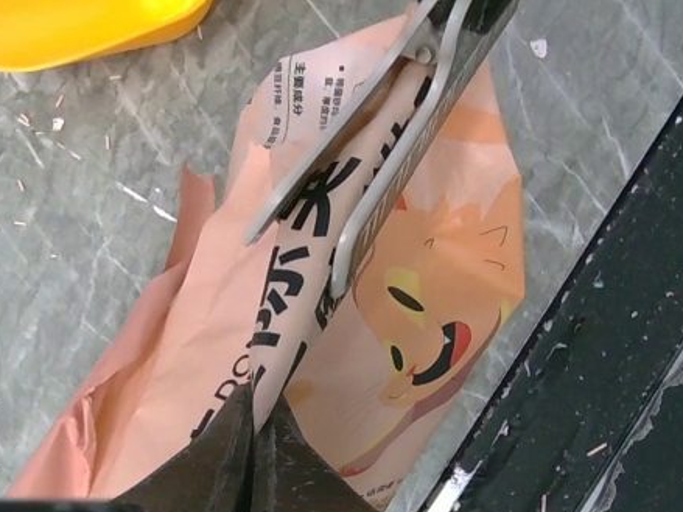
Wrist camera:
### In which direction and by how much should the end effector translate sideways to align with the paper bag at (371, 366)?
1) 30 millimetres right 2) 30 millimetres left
1

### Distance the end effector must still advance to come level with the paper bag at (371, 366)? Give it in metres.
0.025 metres

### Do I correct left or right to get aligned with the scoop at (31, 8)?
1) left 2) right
1

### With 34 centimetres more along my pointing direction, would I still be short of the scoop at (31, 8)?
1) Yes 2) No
2

